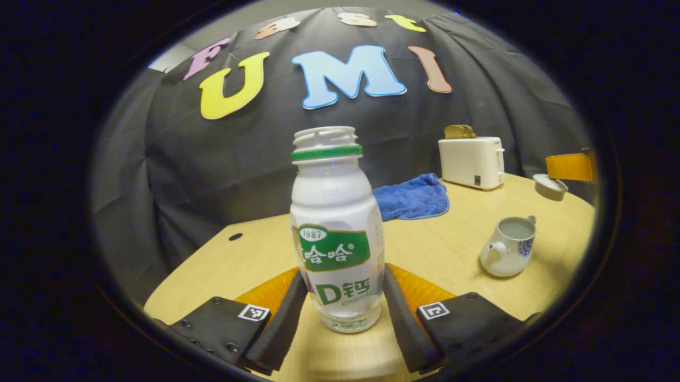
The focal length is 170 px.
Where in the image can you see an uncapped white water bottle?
(334, 212)

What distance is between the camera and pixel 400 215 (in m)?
0.41

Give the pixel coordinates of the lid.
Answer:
[550, 186]

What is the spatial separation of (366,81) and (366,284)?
2.305ft

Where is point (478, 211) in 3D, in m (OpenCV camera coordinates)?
(0.343, 0.047, 0.319)

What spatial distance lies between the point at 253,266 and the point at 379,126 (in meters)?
0.64

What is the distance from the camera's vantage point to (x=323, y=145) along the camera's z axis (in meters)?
0.09

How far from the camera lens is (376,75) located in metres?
0.50

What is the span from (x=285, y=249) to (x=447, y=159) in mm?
639

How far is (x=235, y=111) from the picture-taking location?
51.2 centimetres

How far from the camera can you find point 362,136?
0.58m

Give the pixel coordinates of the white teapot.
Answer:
(509, 247)

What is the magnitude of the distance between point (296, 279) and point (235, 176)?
2.115 feet

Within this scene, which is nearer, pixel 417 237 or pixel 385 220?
pixel 417 237

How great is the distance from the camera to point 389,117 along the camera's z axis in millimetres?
558

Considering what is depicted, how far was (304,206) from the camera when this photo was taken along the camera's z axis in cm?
9.1

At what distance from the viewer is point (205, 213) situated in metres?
0.63

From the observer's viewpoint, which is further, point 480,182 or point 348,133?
point 480,182

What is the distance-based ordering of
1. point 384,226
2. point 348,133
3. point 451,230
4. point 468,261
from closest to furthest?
point 348,133 < point 468,261 < point 451,230 < point 384,226
